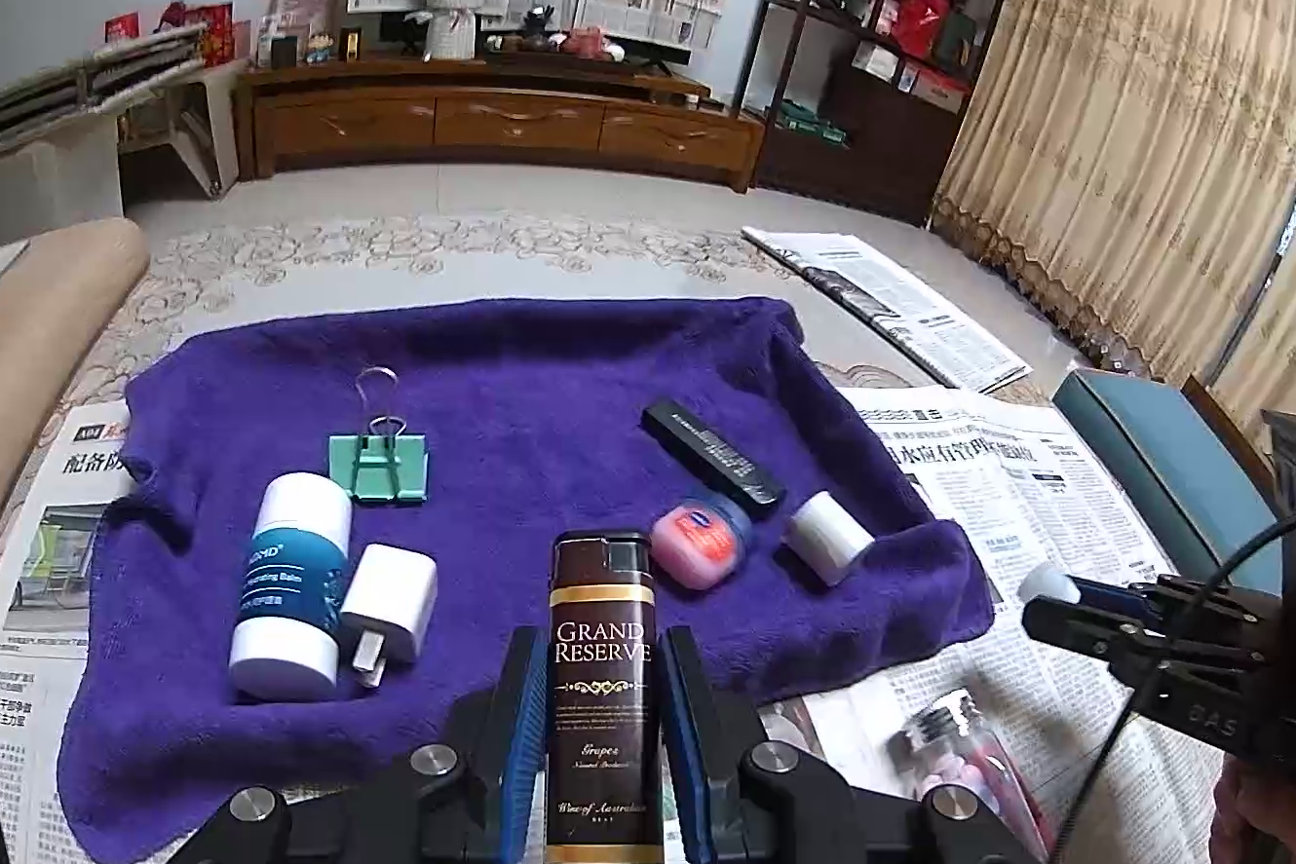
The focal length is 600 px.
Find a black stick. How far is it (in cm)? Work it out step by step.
Location: (711, 454)
Edges: (647, 406), (774, 509)
Apparent size = sqrt((774 - 647)^2 + (509 - 406)^2) = 164 px
Actual size ≈ 7.9 cm
Distance = focal length * actual size / apparent size = 600 * 7.9 / 164 = 28.9 cm
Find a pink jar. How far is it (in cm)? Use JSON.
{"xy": [698, 544], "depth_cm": 22.7}
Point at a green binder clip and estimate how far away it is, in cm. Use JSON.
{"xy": [378, 463], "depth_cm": 23.4}
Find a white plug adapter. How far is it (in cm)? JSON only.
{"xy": [388, 611], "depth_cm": 17.7}
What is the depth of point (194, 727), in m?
0.13
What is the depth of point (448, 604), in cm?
21.2
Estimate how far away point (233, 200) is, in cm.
143.6
